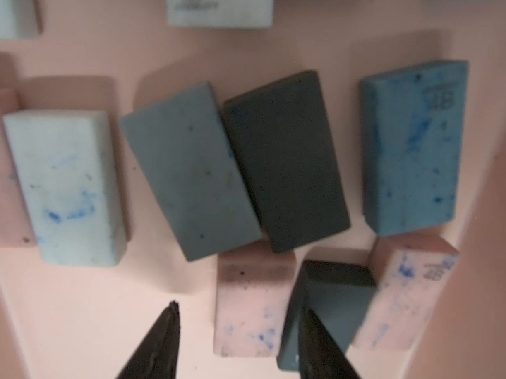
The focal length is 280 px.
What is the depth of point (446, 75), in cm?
7.1
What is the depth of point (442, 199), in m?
0.083
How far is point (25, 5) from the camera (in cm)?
6.7
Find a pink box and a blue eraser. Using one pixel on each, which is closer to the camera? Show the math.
Pink box: at (412, 259), depth ≈ 9.2 cm
Blue eraser: at (412, 99), depth ≈ 7.2 cm
Depths: 7.2 < 9.2
Closer to the camera: blue eraser
